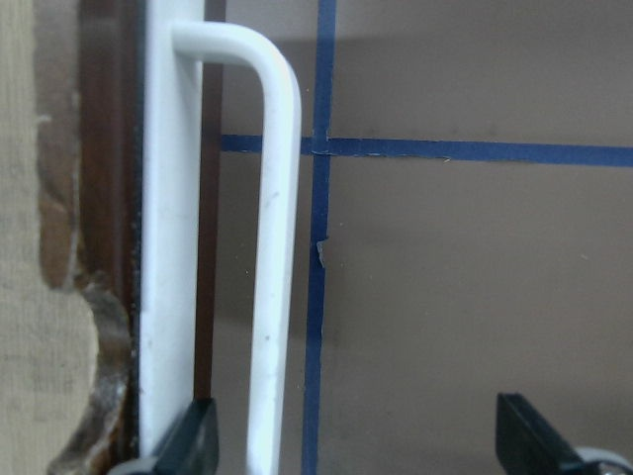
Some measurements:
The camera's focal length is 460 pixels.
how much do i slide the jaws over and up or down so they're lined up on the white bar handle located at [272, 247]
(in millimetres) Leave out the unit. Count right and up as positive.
(-23, 61)

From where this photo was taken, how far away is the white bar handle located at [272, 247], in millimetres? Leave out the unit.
111

